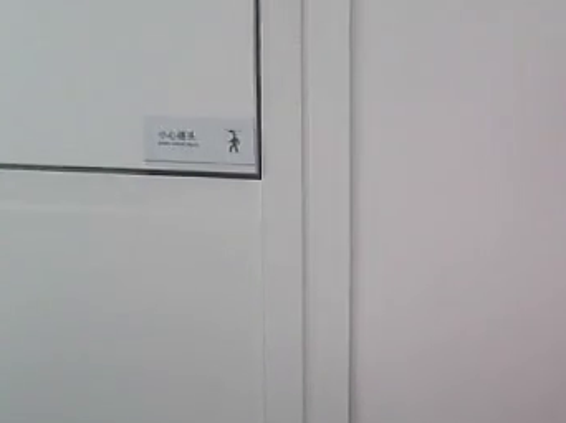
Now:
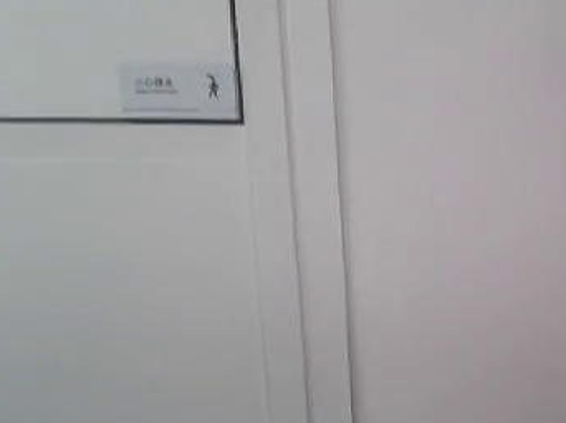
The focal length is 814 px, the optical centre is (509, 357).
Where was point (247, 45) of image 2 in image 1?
[270, 106]
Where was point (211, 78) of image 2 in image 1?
[232, 133]
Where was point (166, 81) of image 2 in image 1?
[188, 135]
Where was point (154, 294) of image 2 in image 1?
[158, 342]
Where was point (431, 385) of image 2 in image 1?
out of view
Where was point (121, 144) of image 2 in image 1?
[140, 194]
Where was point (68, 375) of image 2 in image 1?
[63, 421]
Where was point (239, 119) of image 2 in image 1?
[257, 174]
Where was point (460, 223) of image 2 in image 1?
[467, 282]
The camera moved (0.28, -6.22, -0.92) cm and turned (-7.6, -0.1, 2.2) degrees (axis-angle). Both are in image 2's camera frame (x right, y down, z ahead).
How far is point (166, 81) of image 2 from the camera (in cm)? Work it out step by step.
Match in image 1: (188, 135)
Lens distortion: small
Without the rotation = (188, 135) rotated by (7.6, 0.1, -2.2) degrees = (164, 27)
Disparity in y = 27 − 81 = -54 px
Pixels from centre = 27 − 357 = -330 px
Depth = (focal length × move down − pixels from centre × move ahead) ÷ disparity = (814 × (-6.22) − (-330) × (-0.92)) ÷ (-54) = (-5063.08 − 303.6) ÷ (-54) = -5366.68 ÷ (-54) = 99.4 cm
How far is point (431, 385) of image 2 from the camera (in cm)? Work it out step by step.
Match in image 1: out of view, so can't triangulate
Depth ≈ 108.1 cm
